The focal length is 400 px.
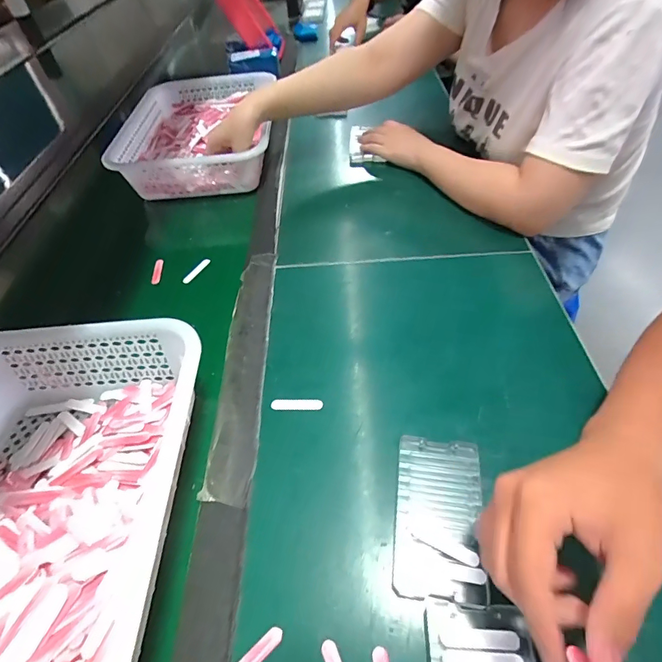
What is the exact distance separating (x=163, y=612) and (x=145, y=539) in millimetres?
64

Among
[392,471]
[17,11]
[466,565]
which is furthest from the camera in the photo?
[17,11]

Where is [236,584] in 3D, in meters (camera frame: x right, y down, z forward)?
(-0.073, 0.196, 0.314)

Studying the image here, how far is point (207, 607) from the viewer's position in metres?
0.31

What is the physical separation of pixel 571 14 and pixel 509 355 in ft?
1.40

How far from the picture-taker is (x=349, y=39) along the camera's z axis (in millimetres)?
1189

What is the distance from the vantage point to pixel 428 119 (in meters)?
0.80

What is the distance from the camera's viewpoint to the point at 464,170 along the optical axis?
24.46 inches

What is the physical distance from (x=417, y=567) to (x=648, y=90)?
57.8 cm

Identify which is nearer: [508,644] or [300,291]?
[508,644]

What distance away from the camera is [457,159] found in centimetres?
63.0

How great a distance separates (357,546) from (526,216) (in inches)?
20.27

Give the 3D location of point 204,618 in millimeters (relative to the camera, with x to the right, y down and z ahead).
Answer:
(-94, 215, 302)

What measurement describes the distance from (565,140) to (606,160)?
0.190 ft

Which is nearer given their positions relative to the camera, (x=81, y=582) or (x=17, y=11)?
(x=81, y=582)

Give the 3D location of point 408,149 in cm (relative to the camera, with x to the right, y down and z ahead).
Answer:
(13.2, -30.7, 68.6)

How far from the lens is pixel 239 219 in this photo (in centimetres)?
71.2

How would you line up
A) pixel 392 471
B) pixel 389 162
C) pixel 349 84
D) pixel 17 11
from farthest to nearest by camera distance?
pixel 17 11, pixel 349 84, pixel 389 162, pixel 392 471

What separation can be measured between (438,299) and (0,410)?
1.647 ft

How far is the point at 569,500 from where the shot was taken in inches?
8.75

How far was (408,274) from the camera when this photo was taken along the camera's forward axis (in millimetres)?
527

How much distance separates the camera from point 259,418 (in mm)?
403

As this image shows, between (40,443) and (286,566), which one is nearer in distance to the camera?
(286,566)
